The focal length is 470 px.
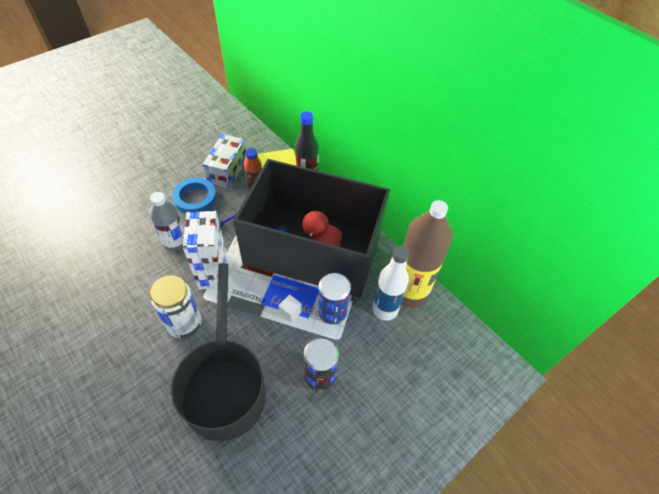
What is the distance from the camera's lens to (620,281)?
3.516ft

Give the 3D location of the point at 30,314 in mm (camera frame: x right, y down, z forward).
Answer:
(-666, 152, 1040)

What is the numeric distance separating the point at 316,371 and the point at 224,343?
0.20 meters

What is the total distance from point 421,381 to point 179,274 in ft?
1.99

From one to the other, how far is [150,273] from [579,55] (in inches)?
40.28

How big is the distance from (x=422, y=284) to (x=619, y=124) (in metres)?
0.49

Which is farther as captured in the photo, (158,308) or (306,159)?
(306,159)

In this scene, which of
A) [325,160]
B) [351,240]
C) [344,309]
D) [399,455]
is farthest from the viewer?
[325,160]

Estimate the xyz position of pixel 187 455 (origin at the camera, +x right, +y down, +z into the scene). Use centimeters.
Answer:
(-26.9, 39.6, 88.4)

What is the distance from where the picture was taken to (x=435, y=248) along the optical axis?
893mm

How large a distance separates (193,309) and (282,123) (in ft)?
3.98

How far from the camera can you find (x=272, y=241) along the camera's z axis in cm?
101.7

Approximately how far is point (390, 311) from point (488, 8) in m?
0.68

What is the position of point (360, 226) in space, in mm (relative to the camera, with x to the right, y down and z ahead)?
(79, -52, 1198)

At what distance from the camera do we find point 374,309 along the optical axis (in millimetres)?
1062

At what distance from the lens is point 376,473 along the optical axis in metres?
0.88

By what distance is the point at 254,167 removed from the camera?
1.19 metres

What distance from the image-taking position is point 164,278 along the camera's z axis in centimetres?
93.4

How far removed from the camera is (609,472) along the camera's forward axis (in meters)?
1.52

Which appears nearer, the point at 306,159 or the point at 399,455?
the point at 399,455

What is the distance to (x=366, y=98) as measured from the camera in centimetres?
145.1

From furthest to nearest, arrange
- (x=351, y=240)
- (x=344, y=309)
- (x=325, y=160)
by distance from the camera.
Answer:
(x=325, y=160) > (x=351, y=240) > (x=344, y=309)
